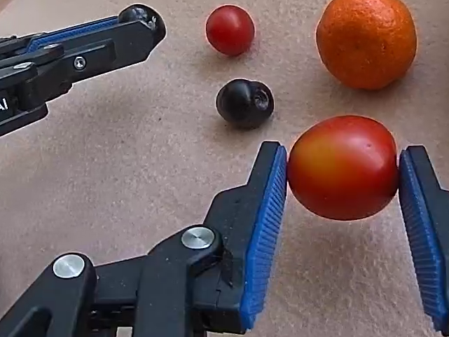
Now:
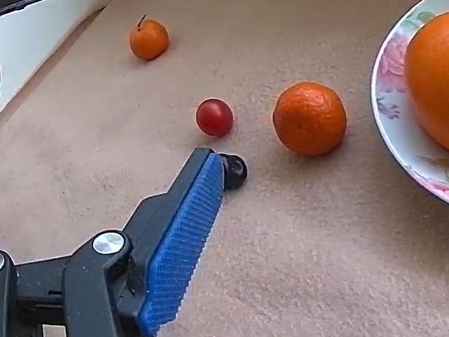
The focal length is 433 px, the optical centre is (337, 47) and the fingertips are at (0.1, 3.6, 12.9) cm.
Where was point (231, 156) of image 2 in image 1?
[253, 84]
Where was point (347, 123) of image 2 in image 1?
[416, 48]
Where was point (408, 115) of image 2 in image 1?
out of view
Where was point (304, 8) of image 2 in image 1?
out of view
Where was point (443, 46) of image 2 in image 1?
out of view
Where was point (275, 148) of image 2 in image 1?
[313, 75]
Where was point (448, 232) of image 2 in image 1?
out of view
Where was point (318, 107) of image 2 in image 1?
[387, 22]
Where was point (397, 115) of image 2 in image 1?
out of view
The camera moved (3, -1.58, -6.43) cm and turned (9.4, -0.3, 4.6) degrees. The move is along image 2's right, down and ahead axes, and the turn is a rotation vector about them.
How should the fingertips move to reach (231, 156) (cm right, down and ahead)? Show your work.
Match in image 1: (253, 84)
Lens distortion: too large to triangulate
Depth by eye: about 23.9 cm
Right of the camera: about -6.1 cm
Down from the camera: about 6.3 cm
Offset = (right, down, depth) - fingertips = (-6.1, 6.3, 23.9) - (0.1, 3.6, 12.9) = (-6.2, 2.7, 11.0) cm
If I closed now, would that point be between the fingertips? no
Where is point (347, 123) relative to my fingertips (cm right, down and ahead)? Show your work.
Match in image 1: (416, 48)
Lens distortion: small
Corrected for the turn = (416, 48) rotated by (-9.4, 0.3, -4.6) degrees = (422, 113)
Disparity in x = 422 - 347 = 75 px
Pixels from centre = 422 - 337 = 85 px
Depth = (focal length * move right - pixels from centre * move ahead) / disparity = (433 * 3 - 85 * (-6.43)) / 75 = (1299 - (-546.55)) / 75 = 1845.55 / 75 = 24.6 cm
Right of the camera = (x - centre x) * depth / focal length = (347 - 337) * 24.6 / 433 = 0.6 cm
Down from the camera = (y - centre y) * depth / focal length = (123 - 47) * 24.6 / 433 = 4.3 cm
Offset = (right, down, depth) - fingertips = (0.6, 4.3, 24.6) - (0.1, 3.6, 12.9) = (0.5, 0.7, 11.7) cm
If I closed now, would that point be between the fingertips? no
